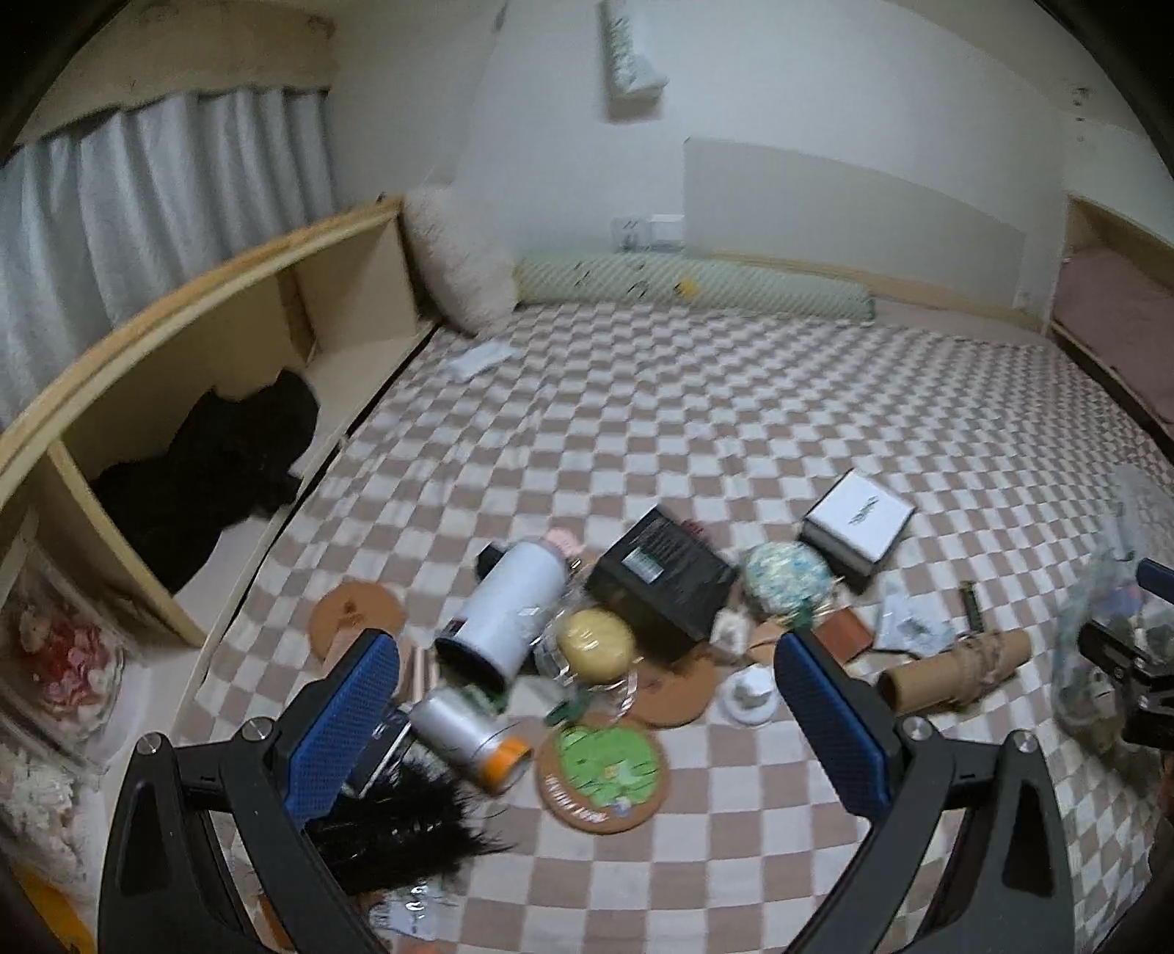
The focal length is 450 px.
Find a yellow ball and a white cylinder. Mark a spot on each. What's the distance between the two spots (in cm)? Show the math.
Yellow ball: at (596, 643), depth ≈ 32.9 cm
White cylinder: at (486, 641), depth ≈ 31.3 cm
Difference across the image ≈ 8.1 cm
Depth difference = 32.9 − 31.3 = 1.6 cm
Straight-line distance = √(difference across the image² + depth difference²) = √(8.1² + 1.6²) = 8.3 cm
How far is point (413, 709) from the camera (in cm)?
29.0
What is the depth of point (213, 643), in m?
0.32
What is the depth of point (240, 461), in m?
0.40
